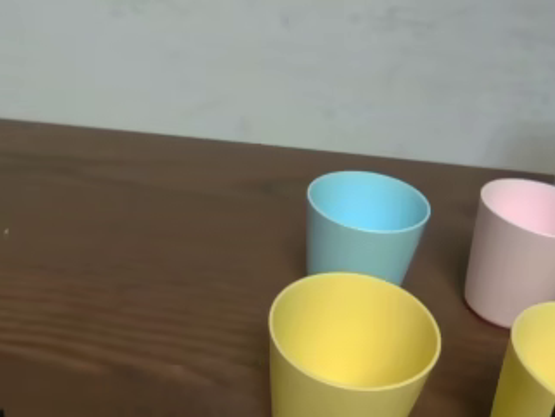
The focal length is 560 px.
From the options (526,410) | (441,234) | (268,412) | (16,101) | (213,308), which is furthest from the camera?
(16,101)

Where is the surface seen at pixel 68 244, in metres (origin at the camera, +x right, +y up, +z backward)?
(-0.159, -0.028, -0.420)

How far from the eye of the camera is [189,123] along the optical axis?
59.9cm

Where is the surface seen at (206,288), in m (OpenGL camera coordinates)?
(-0.050, -0.056, -0.391)

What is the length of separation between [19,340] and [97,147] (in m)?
0.279

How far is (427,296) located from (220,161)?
0.257m

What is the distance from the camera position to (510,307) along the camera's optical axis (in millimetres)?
372

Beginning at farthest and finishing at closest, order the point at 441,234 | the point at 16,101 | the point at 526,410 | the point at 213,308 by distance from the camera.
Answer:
the point at 16,101 > the point at 441,234 > the point at 213,308 > the point at 526,410

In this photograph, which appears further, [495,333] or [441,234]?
[441,234]

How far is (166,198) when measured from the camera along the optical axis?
0.495 m

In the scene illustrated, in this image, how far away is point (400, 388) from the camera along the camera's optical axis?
0.218 m

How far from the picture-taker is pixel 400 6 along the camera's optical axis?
525 millimetres

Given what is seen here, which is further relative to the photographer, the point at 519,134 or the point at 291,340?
the point at 519,134

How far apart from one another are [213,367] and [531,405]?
17.2 cm

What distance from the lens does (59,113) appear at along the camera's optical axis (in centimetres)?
60.3

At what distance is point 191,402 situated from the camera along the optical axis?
0.302m

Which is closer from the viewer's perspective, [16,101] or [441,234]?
[441,234]

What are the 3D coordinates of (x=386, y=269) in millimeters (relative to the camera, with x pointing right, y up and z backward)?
(65, -37, -339)

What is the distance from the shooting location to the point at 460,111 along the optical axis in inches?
22.54

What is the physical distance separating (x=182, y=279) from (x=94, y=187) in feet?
0.513

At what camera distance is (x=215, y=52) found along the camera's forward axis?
559 mm

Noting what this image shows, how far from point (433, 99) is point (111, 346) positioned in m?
0.396

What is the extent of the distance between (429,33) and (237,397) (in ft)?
1.274
